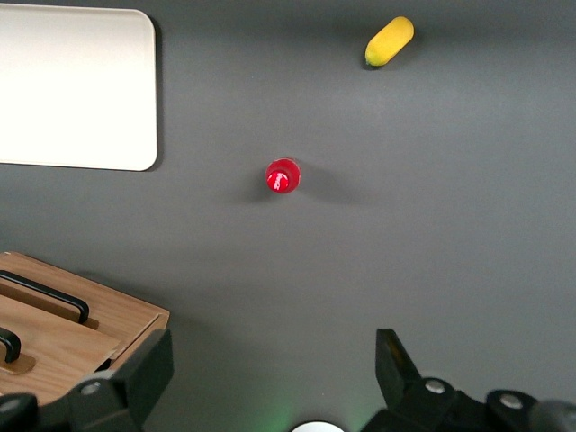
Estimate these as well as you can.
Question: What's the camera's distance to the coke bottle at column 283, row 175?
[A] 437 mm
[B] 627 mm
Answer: [A]

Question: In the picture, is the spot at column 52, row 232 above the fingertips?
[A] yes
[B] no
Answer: [A]

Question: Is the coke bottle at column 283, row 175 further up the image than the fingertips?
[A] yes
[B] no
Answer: [A]

